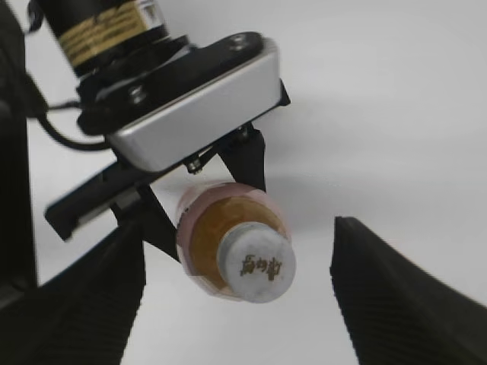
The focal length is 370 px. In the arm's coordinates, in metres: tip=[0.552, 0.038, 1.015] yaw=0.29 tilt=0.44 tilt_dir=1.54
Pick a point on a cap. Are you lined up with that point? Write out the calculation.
Cap: pixel (255, 265)
Spot straight below the gripper: (227, 228)
Error right in the picture ≈ 0.010 m
Error up in the picture ≈ -0.013 m
Picture right, in the arm's axes = (cos(yaw), sin(yaw)) = (cos(0.29), sin(0.29)) = (0.958, 0.286)
Picture up, in the arm's axes = (-sin(yaw), cos(yaw)) = (-0.286, 0.958)
Move = error right * picture right + error up * picture up = 0.010 * (0.958, 0.286) + (-0.013) * (-0.286, 0.958) = (0.013, -0.010) m
Target = tip + move = (0.552, 0.038) + (0.013, -0.010) = (0.565, 0.028) m
Distance to move = sqrt(0.013^2 + (-0.010)^2) = 0.016 m
Lined up (within 0.02 m)? 0.016 < 0.02, so yes
